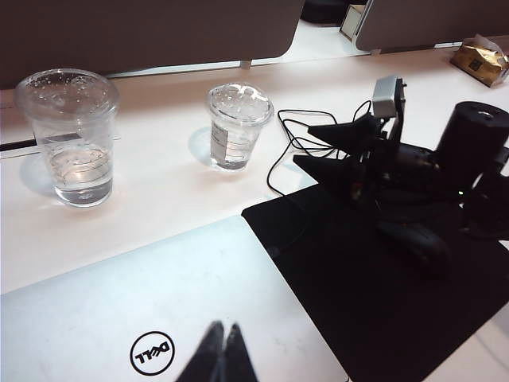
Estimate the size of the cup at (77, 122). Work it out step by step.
Real size ≈ 15.4 cm
Opposite edges: (53, 69), (109, 192)
Size in pixels = sqrt((109 - 53)^2 + (192 - 69)^2) = 135 px
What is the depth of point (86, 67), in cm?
59.1
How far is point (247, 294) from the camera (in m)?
0.40
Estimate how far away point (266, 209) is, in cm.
51.1
